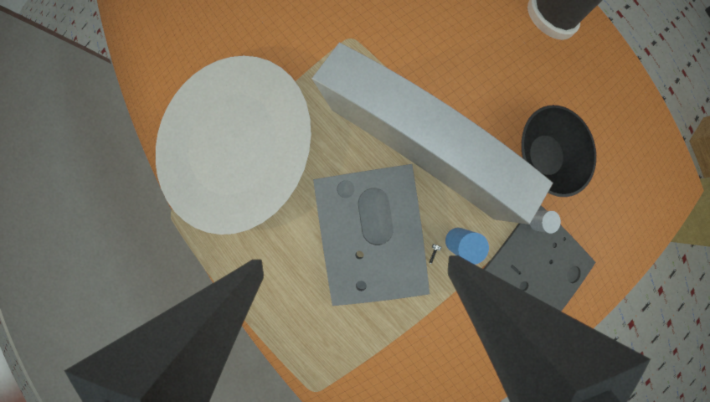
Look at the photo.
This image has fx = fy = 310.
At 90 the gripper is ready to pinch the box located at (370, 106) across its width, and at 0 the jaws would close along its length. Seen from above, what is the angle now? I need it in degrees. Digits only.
36
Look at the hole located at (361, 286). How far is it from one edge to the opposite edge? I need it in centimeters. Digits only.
1.4
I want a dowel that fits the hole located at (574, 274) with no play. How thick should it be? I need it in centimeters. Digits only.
2.5
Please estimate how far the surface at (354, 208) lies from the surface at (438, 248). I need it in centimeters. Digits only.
11.5
